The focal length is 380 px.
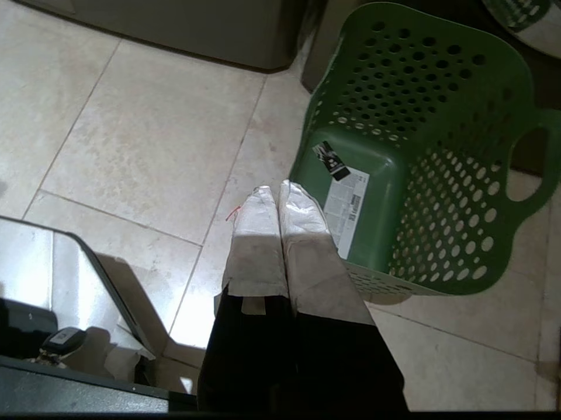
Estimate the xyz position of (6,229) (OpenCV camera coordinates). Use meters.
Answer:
(-0.326, 0.023, 0.419)

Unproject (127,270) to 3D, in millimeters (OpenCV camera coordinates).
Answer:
(-281, 112, 674)

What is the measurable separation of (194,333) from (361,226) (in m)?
0.39

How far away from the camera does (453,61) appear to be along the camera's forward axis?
585 millimetres

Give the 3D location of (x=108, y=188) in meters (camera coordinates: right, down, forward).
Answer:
(-0.335, -0.042, 0.712)

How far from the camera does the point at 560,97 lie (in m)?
0.63

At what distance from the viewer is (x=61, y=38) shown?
2.600ft

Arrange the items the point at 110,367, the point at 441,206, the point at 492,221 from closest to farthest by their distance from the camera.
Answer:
the point at 110,367, the point at 492,221, the point at 441,206

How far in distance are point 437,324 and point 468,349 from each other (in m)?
0.07

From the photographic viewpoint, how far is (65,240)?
1.413ft

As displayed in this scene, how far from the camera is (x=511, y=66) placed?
54.4cm

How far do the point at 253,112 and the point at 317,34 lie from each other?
8.00 inches

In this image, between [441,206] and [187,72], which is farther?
[187,72]

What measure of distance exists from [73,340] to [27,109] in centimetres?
58.6

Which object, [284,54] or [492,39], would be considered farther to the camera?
[284,54]

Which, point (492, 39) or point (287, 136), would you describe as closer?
point (492, 39)

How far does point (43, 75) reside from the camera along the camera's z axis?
0.76m

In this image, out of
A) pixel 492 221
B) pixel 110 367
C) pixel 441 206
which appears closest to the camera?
pixel 110 367

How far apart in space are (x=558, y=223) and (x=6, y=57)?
1.23 m

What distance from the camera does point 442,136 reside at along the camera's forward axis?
695 millimetres

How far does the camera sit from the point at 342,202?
798mm

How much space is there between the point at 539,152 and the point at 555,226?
16.9 cm

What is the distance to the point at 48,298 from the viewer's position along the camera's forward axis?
0.41 meters
